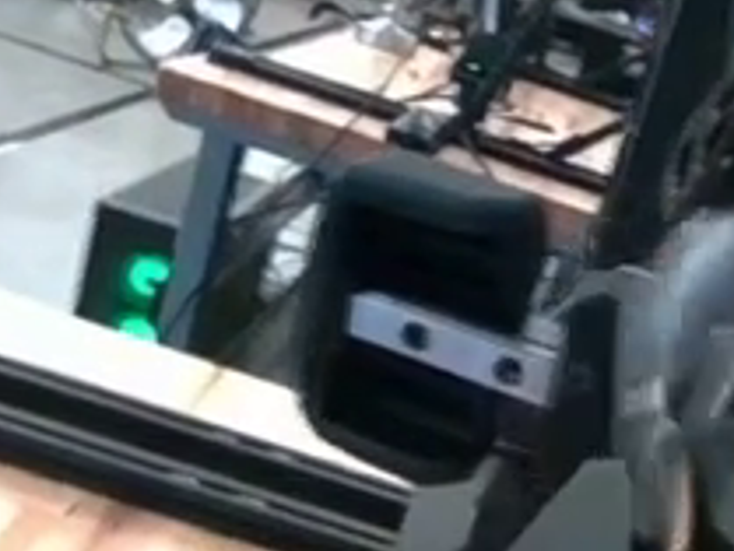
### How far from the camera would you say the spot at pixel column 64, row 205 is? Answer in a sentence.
The spot at pixel column 64, row 205 sits 134.0 inches from the camera.

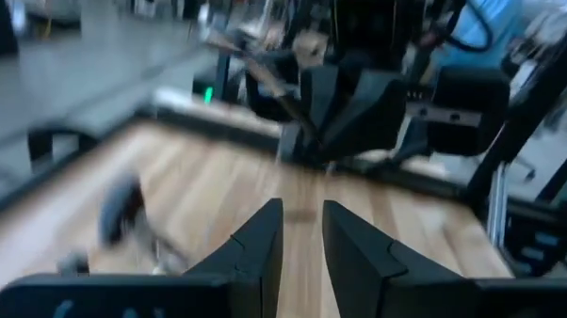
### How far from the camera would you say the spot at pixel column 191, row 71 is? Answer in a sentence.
The spot at pixel column 191, row 71 sits 139.2 inches from the camera.

